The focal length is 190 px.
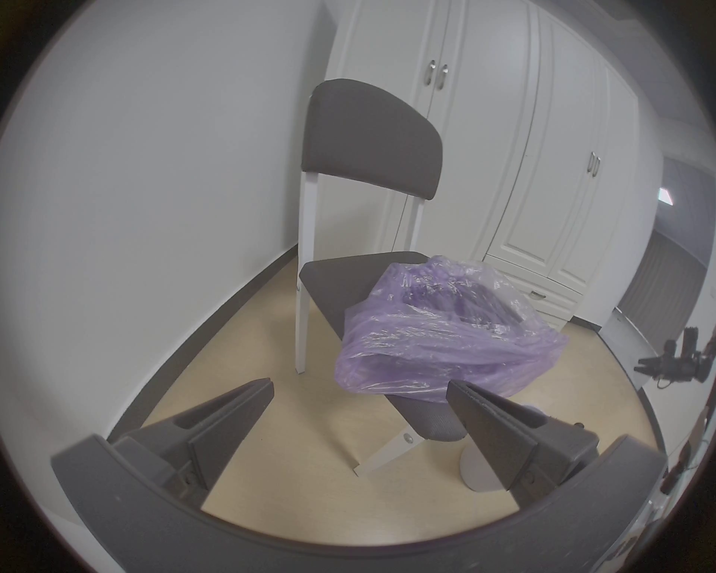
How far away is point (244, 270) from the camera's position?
815 millimetres

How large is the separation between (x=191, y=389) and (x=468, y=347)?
29.62 inches

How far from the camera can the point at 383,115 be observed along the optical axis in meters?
0.302

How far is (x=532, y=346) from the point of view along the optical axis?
0.653 ft

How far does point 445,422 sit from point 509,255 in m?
0.847

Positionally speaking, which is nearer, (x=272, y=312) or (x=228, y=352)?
(x=228, y=352)

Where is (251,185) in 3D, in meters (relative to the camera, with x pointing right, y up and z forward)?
(-0.447, 0.431, 0.695)

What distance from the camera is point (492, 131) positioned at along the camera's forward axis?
49.0cm

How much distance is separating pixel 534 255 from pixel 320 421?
3.551 feet

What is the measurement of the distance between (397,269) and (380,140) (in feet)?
0.872

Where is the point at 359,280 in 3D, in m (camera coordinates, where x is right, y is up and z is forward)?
(0.003, 0.012, 0.352)

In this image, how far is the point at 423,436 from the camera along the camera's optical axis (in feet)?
0.510

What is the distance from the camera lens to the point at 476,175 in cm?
58.9

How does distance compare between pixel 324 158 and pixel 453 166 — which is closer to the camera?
pixel 324 158

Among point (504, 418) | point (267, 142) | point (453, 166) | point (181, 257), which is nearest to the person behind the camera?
point (504, 418)

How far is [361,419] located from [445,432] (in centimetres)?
46.1

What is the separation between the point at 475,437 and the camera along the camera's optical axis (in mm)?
61

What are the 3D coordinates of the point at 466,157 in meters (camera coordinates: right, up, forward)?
(0.396, 0.475, 0.564)

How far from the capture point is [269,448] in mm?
395

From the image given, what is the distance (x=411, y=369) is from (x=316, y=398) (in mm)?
523

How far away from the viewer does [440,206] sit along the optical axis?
68.1 centimetres

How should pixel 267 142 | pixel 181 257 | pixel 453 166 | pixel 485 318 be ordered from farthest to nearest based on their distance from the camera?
pixel 267 142 → pixel 453 166 → pixel 181 257 → pixel 485 318

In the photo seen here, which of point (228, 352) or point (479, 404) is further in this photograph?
point (228, 352)
